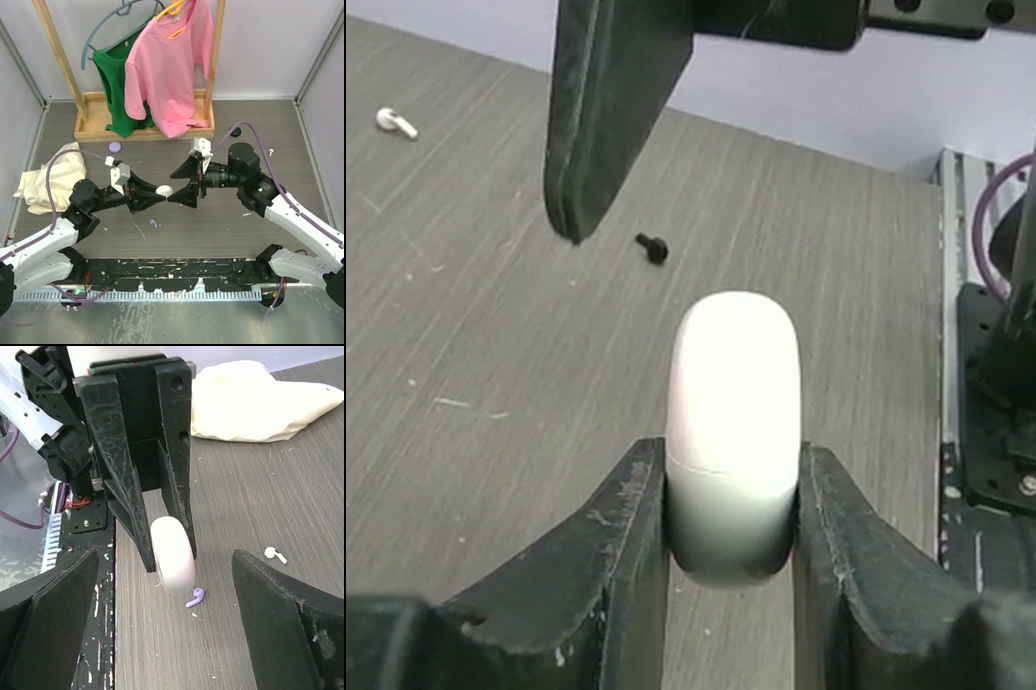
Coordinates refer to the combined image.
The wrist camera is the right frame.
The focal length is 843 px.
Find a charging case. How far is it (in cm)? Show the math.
Location: (734, 384)
Opposite edges: (733, 292), (733, 588)
Apparent size = 588 − 292 = 296 px
Actual size ≈ 4.5 cm
Distance from the camera = focal length × actual size / apparent size = 843 × 4.5 / 296 = 12.8 cm
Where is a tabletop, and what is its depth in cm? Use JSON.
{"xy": [372, 320], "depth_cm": 46.8}
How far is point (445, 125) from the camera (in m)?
0.626
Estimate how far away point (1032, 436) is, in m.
0.498
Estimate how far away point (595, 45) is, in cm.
13.5
